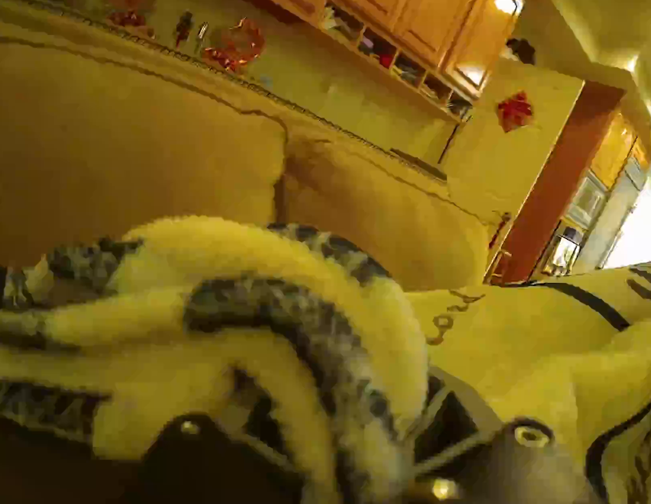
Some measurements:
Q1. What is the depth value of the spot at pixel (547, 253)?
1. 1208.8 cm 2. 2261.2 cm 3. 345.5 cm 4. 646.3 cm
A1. 3

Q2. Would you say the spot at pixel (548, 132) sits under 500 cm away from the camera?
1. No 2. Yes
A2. 2

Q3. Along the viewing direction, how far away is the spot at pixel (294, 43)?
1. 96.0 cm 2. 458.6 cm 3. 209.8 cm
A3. 3

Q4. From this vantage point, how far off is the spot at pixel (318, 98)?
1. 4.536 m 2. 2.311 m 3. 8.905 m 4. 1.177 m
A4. 2

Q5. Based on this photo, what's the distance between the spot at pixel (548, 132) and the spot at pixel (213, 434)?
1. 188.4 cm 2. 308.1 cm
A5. 2

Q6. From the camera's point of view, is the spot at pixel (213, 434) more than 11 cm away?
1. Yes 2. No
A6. 2

